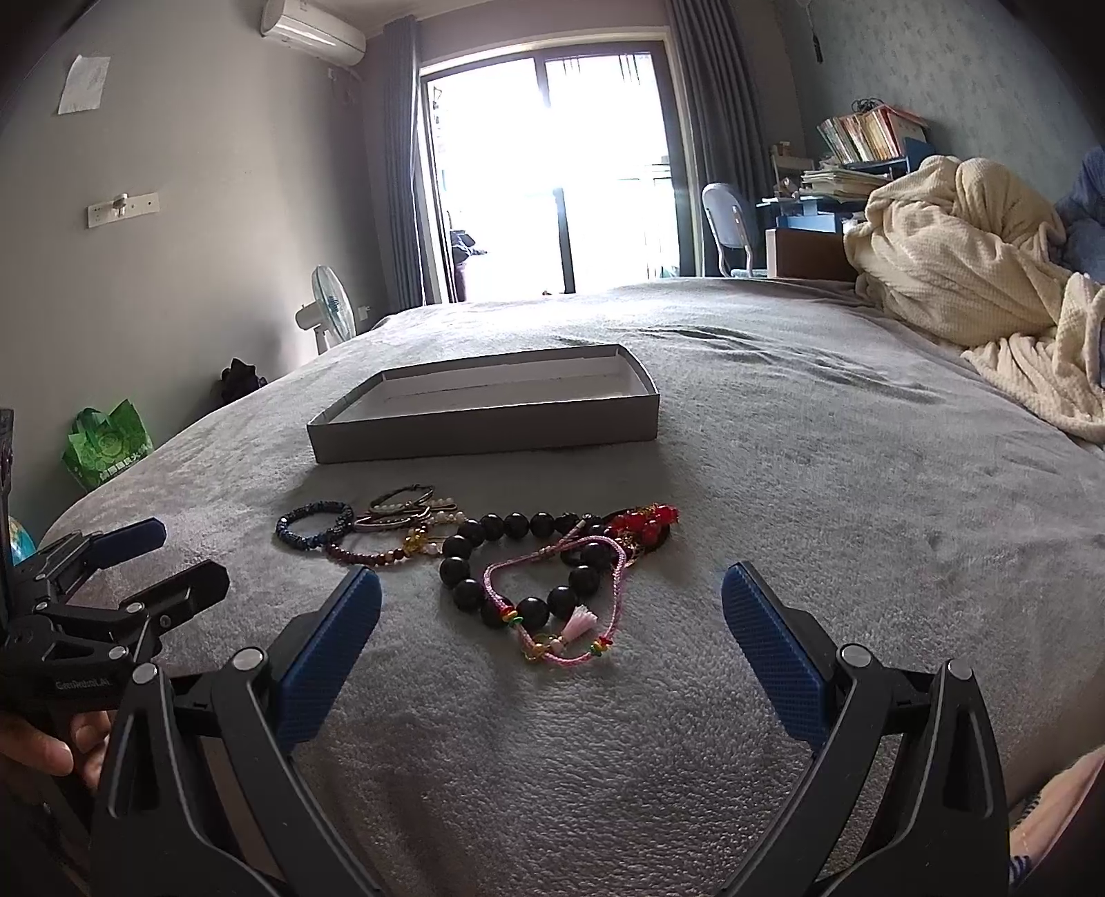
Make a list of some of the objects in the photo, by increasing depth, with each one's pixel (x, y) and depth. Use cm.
- pink braided bracelet: [581, 620], 16.4 cm
- black bead bracelet: [588, 564], 19.9 cm
- dark blue bead bracelet: [344, 524], 24.0 cm
- gray open box: [560, 397], 43.2 cm
- white chair: [733, 221], 128.2 cm
- white electric fan: [331, 316], 174.3 cm

